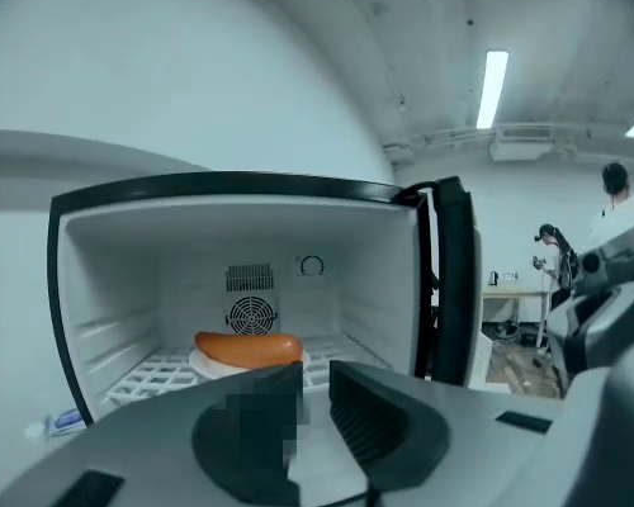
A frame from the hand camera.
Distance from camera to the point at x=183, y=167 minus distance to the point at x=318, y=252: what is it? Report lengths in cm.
10.7 centimetres
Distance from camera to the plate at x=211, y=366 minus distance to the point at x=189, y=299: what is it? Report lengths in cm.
-9.9 centimetres
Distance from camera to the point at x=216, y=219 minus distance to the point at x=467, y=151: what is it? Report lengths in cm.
-232.4 centimetres
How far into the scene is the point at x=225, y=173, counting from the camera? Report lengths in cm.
15.0 centimetres
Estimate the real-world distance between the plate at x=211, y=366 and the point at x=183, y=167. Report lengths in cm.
56.0 centimetres
